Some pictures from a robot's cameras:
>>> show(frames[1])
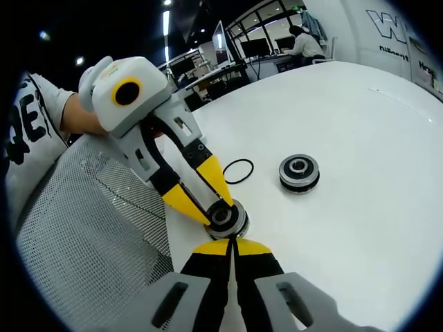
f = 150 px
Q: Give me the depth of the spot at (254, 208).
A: 143 mm
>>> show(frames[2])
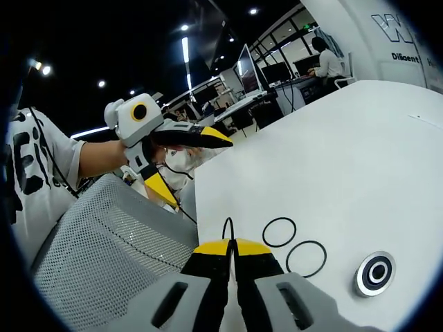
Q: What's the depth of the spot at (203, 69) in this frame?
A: 3665 mm
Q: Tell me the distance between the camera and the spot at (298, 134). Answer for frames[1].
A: 199 mm
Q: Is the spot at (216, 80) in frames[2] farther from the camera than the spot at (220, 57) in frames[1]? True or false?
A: True
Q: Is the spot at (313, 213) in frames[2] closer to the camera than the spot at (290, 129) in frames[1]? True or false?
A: True
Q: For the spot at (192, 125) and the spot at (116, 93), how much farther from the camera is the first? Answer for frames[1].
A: 65 mm
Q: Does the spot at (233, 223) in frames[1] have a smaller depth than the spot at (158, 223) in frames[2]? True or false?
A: True
